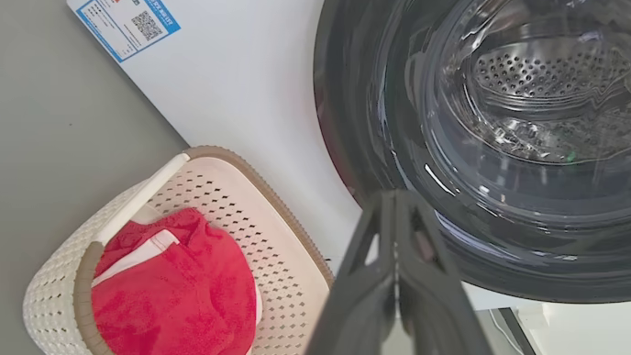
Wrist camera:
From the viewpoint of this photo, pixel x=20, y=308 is 18.2 inches away.
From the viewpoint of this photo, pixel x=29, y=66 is 20.0 inches away.
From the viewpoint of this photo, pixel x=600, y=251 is 17.8 inches away.
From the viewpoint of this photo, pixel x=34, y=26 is 20.4 inches away.
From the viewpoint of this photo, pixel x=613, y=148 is 16.7 inches away.
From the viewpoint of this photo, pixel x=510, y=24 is 14.9 inches away.
